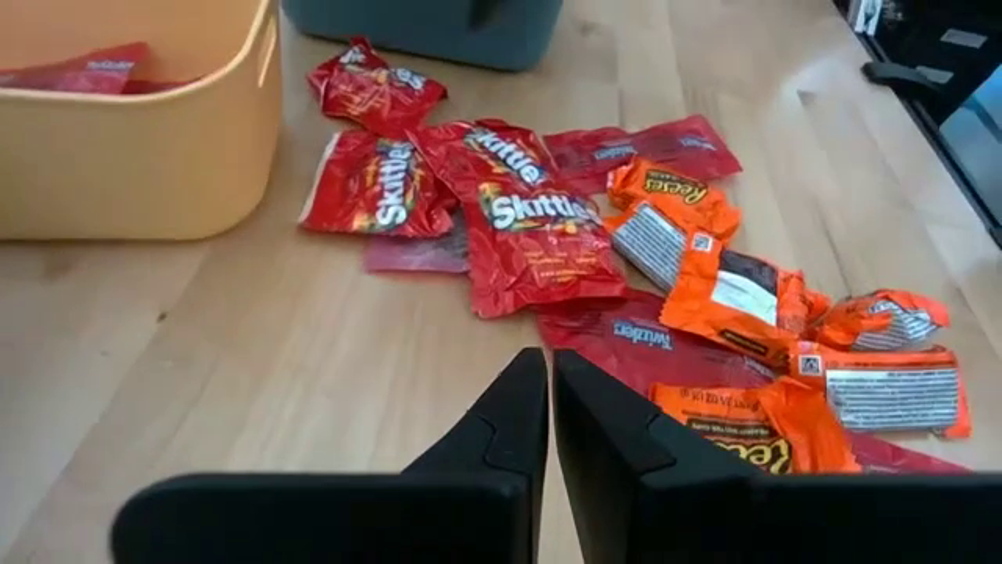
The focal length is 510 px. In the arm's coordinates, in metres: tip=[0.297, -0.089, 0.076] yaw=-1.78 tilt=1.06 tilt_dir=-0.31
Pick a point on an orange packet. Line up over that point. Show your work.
Orange packet: pixel (893, 390)
Where the gripper would land: (495, 500)
Gap right in the picture ≈ 0.159 m
Gap up in the picture ≈ 0.043 m
Picture right, in the arm's axes = (cos(yaw), sin(yaw)) = (cos(-1.78), sin(-1.78)) = (-0.208, -0.978)
Picture up, in the arm's axes = (-sin(yaw), cos(yaw)) = (0.978, -0.208)
Move = gap right · picture right + gap up · picture up = 0.159 · (-0.208, -0.978) + 0.043 · (0.978, -0.208) = (0.009, -0.164) m
Goal = tip + move = (0.297, -0.089) + (0.009, -0.164) = (0.306, -0.253) m
Length of the move = √(0.009² + (-0.164)²) = 0.164 m
Lined up before moving (within 0.02 m)? 0.164 ≥ 0.02, so no
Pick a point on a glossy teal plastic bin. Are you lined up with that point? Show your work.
Glossy teal plastic bin: pixel (492, 33)
Where the gripper would land: (495, 500)
Gap right in the picture ≈ -0.010 m
Gap up in the picture ≈ 0.269 m
Picture right, in the arm's axes = (cos(yaw), sin(yaw)) = (cos(-1.78), sin(-1.78)) = (-0.208, -0.978)
Picture up, in the arm's axes = (-sin(yaw), cos(yaw)) = (0.978, -0.208)
Move = gap right · picture right + gap up · picture up = -0.010 · (-0.208, -0.978) + 0.269 · (0.978, -0.208) = (0.265, -0.046) m
Goal = tip + move = (0.297, -0.089) + (0.265, -0.046) = (0.562, -0.135) m
Length of the move = √(0.265² + (-0.046)²) = 0.269 m
Lined up (within 0.02 m)? 0.269 ≥ 0.02, so no
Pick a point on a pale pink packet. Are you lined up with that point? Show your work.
Pale pink packet: pixel (395, 253)
Where the gripper would land: (495, 500)
Gap right in the picture ≈ -0.048 m
Gap up in the picture ≈ 0.103 m
Picture right, in the arm's axes = (cos(yaw), sin(yaw)) = (cos(-1.78), sin(-1.78)) = (-0.208, -0.978)
Picture up, in the arm's axes = (-sin(yaw), cos(yaw)) = (0.978, -0.208)
Move = gap right · picture right + gap up · picture up = -0.048 · (-0.208, -0.978) + 0.103 · (0.978, -0.208) = (0.111, 0.026) m
Goal = tip + move = (0.297, -0.089) + (0.111, 0.026) = (0.408, -0.063) m
Length of the move = √(0.111² + 0.026²) = 0.114 m
Lined up (within 0.02 m)? 0.114 ≥ 0.02, so no
